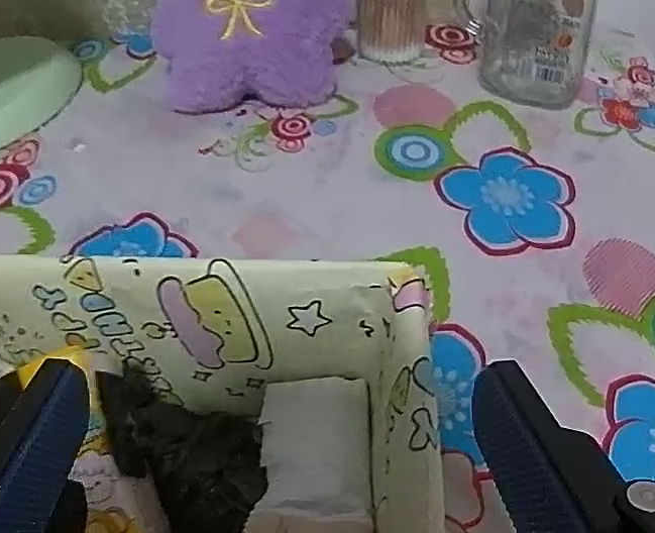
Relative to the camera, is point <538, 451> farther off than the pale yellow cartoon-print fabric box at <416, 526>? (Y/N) N
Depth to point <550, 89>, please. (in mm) ~392 millimeters
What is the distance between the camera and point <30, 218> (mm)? ~347 millimeters
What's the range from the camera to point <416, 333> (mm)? ~168 millimeters
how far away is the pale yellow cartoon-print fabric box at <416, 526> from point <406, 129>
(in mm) ~302 millimeters
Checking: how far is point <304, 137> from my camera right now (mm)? ~393 millimeters
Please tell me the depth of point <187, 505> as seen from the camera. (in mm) ~176 millimeters
